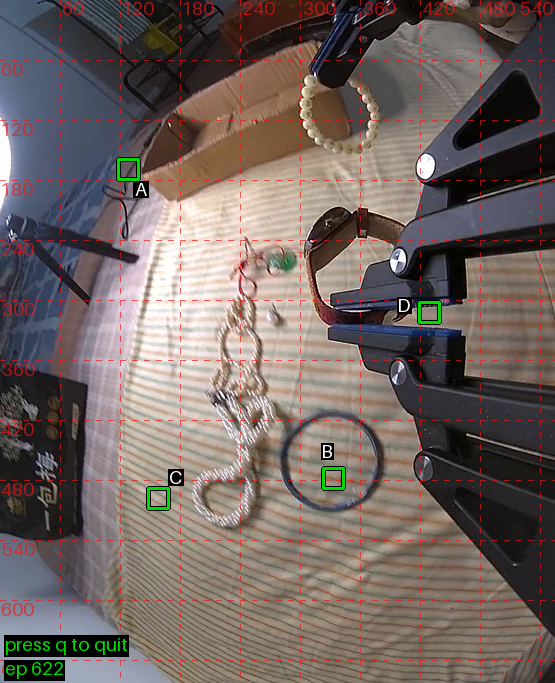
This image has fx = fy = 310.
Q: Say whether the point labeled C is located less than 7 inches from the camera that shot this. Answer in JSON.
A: {"value": false}
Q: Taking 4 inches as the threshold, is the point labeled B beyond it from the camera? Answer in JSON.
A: {"value": true}
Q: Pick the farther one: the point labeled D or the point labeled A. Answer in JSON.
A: {"value": "point labeled A"}
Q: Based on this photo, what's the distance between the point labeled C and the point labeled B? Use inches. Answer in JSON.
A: {"value_in": 6.8}
